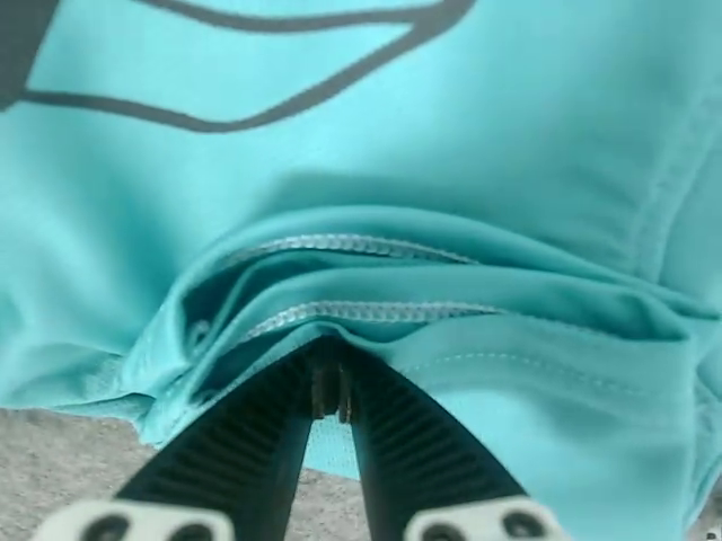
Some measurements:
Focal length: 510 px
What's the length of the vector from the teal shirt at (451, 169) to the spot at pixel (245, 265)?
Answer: ~4.8 cm
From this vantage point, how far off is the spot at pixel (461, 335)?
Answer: That's 11.7 cm.
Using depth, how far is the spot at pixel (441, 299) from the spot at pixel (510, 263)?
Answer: I get 1.7 cm.
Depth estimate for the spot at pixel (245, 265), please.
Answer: About 10.9 cm from the camera.
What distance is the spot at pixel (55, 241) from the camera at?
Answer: Looks like 10.6 cm.
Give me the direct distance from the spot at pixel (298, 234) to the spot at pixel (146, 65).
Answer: Just about 4.0 cm.
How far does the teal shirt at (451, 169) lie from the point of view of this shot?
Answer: The camera is 10.0 cm from the teal shirt at (451, 169).
